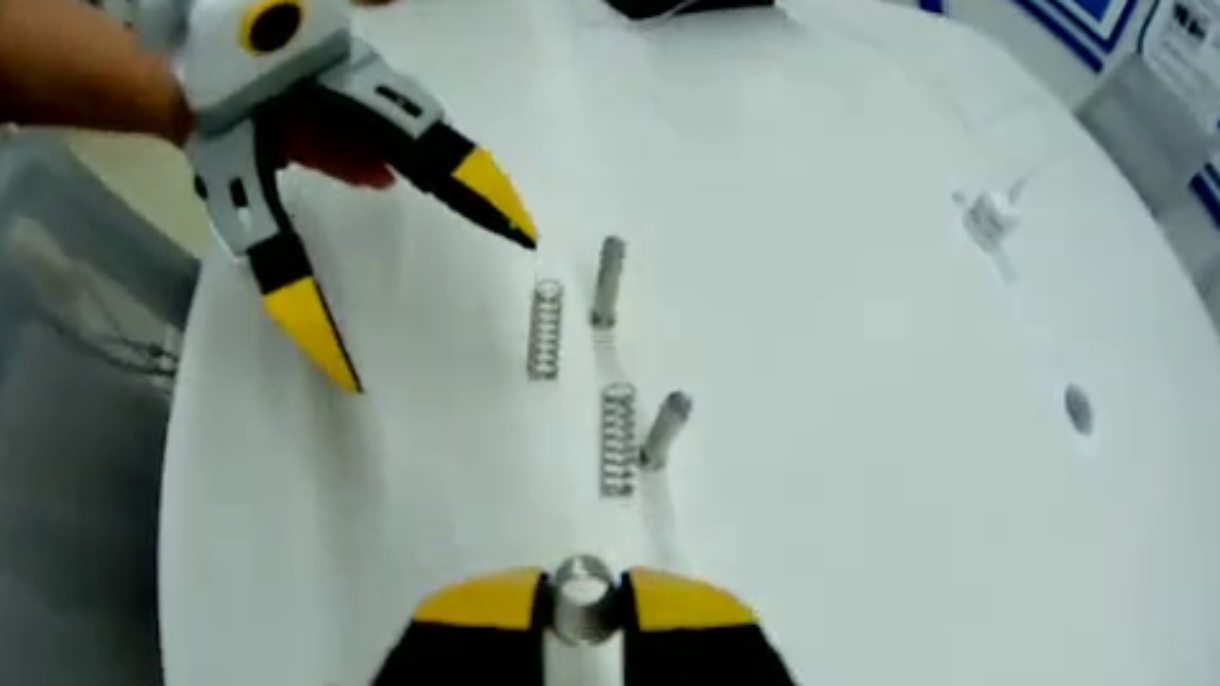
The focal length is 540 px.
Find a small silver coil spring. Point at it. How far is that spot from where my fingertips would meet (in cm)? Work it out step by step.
Where the fingertips would meet: pixel (602, 563), depth ~ 12.5 cm
Small silver coil spring: pixel (620, 395), depth ~ 25.6 cm
Forward = object depth - fingertip depth = 25.6 - 12.5 = 13.1 cm
Right of the fingertips ~ 1.2 cm
Down from the fingertips ~ -2.4 cm
Straight-line distance = sqrt(forward**2 + right**2 + down**2) = sqrt(13.1**2 + 1.2**2 + (-2.4)**2) = 13.4 cm
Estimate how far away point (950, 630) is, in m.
0.195
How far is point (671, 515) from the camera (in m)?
0.231
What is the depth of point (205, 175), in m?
0.173
